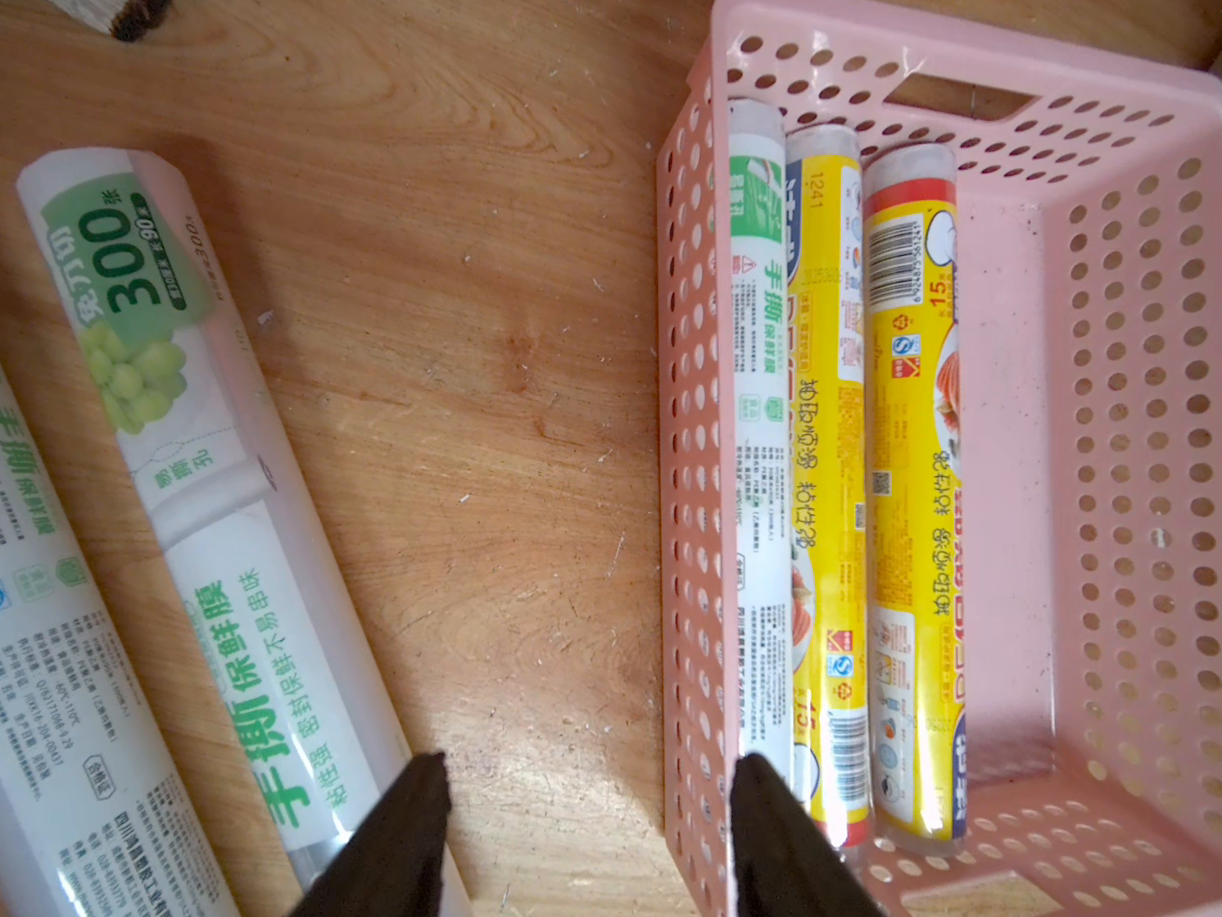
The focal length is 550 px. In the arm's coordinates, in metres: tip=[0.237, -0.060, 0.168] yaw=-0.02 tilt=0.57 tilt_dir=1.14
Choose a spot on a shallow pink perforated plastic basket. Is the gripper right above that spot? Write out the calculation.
Shallow pink perforated plastic basket: at (1115, 678)
Spot straight below the gripper: (493, 607)
Gap right in the image ≈ 0.319 m
Gap up in the image ≈ -0.045 m
Image right, in the arm's axes = (cos(yaw), sin(yaw)) = (cos(-0.02), sin(-0.02)) = (1.000, -0.020)
Image up, in the arm's axes = (-sin(yaw), cos(yaw)) = (0.020, 1.000)
Move = gap right × image right + gap up × image up = 0.319 × (1.000, -0.020) + (-0.045) × (0.020, 1.000) = (0.318, -0.051) m
Goal = tip + move = (0.237, -0.060) + (0.318, -0.051) = (0.555, -0.111) m
Length of the move = √(0.318² + (-0.051)²) = 0.322 m
Lined up (within 0.02 m)? 0.322 ≥ 0.02, so no
